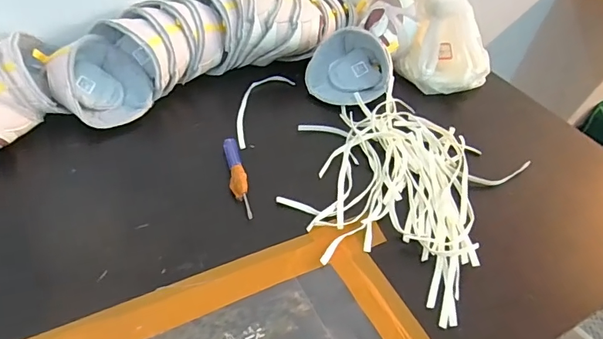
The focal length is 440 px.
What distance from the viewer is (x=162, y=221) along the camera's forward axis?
1.523ft

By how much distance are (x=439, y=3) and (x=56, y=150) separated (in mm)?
586

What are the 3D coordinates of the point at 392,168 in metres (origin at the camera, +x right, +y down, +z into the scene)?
(0.110, -0.002, 0.537)

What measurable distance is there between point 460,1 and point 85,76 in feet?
1.81

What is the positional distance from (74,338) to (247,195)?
215 millimetres

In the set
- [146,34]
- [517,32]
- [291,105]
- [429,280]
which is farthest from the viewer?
[517,32]

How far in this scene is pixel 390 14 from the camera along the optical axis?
0.69 metres

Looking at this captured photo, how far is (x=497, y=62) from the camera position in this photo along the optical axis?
1.33m

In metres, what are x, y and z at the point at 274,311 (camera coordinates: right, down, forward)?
(-0.025, 0.128, 0.396)

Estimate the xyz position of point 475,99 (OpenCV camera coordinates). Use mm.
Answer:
(277, -112, 701)

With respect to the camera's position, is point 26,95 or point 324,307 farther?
point 26,95

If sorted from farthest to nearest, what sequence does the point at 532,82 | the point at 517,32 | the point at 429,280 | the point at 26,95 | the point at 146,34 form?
the point at 532,82 > the point at 517,32 > the point at 146,34 > the point at 26,95 > the point at 429,280

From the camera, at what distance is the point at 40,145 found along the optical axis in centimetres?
53.8

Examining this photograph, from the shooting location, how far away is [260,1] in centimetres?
62.2

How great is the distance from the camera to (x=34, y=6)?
61.0 cm

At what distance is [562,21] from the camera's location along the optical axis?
1.24m

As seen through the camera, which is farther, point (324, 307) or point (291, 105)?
point (291, 105)

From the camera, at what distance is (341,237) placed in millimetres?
461

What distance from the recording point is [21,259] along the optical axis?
16.79 inches

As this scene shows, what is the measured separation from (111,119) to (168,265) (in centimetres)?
23.1

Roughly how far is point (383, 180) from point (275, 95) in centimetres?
21.2

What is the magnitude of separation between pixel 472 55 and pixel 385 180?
0.29 m

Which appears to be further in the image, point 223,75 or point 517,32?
point 517,32
